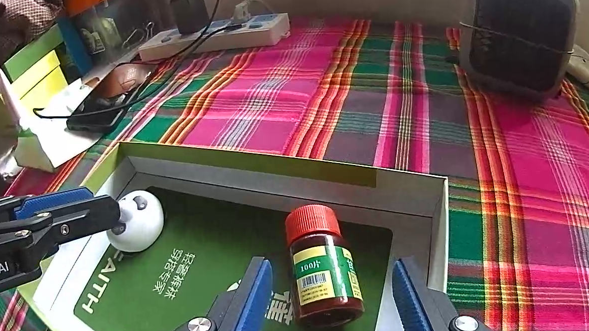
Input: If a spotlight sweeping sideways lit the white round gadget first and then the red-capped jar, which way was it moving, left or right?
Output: right
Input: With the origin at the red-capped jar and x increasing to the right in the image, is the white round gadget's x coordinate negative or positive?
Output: negative
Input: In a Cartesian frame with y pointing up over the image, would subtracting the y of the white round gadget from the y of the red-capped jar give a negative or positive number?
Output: negative
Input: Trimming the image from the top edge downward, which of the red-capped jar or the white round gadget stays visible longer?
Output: the red-capped jar
